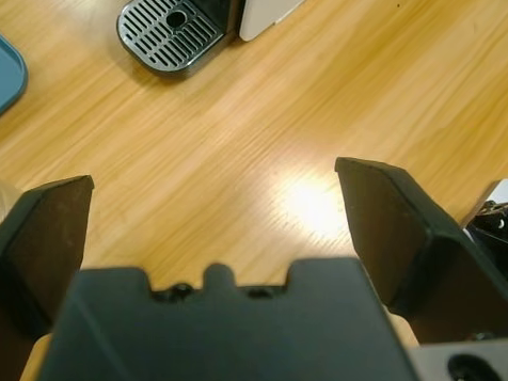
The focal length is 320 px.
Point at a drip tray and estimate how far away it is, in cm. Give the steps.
Location: (165, 32)
Edges: (133, 1), (197, 62)
Apparent size = sqrt((197 - 133)^2 + (62 - 1)^2) = 88 px
Physical size ≈ 8.4 cm
Distance = focal length * physical size / apparent size = 320 * 8.4 / 88 = 30.5 cm
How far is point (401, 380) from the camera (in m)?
0.041
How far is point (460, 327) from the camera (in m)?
0.069
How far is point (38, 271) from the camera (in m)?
0.084
